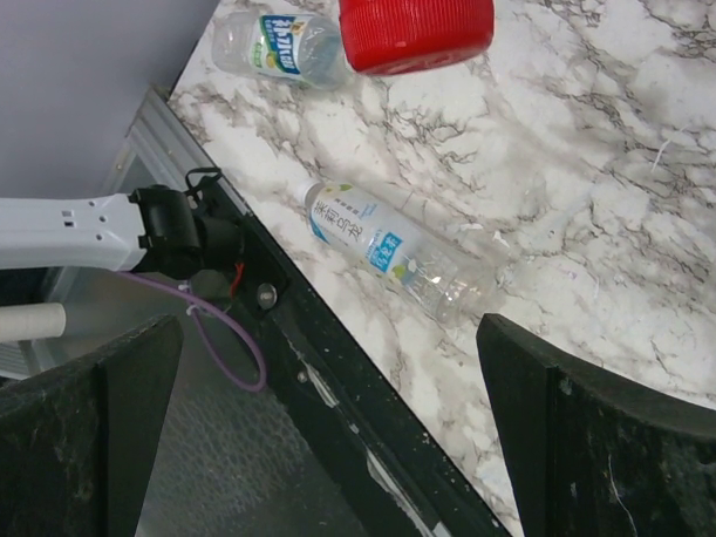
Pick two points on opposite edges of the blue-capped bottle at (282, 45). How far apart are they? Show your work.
Physical size ≈ 6.2 cm
Endpoints: (278, 77), (287, 14)
Size in pixels = √((287 - 278)² + (77 - 14)²) = 64 px
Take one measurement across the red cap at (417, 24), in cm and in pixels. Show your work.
Physical size ≈ 3.0 cm
Endpoints: (340, 24), (493, 24)
Size in pixels = 493 - 340 = 153 px
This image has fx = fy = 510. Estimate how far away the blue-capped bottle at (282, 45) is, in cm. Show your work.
Depth = focal length × physical size / size in pixels = 510 × 6.2 / 64 = 49.4 cm
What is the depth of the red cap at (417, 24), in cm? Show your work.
Depth = focal length × physical size / size in pixels = 510 × 3.0 / 153 = 10.0 cm
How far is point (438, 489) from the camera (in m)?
0.469
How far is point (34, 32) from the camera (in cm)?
60.1
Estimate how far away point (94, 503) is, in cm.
9.6
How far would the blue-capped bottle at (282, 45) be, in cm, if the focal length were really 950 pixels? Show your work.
Depth = focal length × physical size / size in pixels = 950 × 6.2 / 64 = 92.0 cm
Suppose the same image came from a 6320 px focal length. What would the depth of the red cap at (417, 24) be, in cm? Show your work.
Depth = focal length × physical size / size in pixels = 6320 × 3.0 / 153 = 123.9 cm
